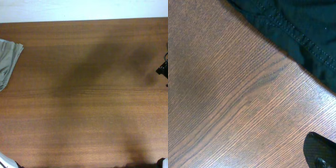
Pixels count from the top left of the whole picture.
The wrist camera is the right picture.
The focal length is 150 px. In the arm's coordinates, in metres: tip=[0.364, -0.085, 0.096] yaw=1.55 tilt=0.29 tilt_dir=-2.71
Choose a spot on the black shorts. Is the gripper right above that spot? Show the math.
Black shorts: at (328, 37)
Spot straight below the gripper: (244, 96)
Error right in the image ≈ 0.094 m
Error up in the image ≈ 0.074 m
Image right, in the arm's axes = (cos(yaw), sin(yaw)) = (cos(1.55), sin(1.55)) = (0.021, 1.000)
Image up, in the arm's axes = (-sin(yaw), cos(yaw)) = (-1.000, 0.021)
Move = error right * image right + error up * image up = 0.094 * (0.021, 1.000) + 0.074 * (-1.000, 0.021) = (-0.072, 0.096) m
Goal = tip + move = (0.364, -0.085) + (-0.072, 0.096) = (0.292, 0.011) m
Distance to move = sqrt((-0.072)^2 + 0.096^2) = 0.120 m
Lined up (within 0.02 m)? 0.120 >= 0.02, so no
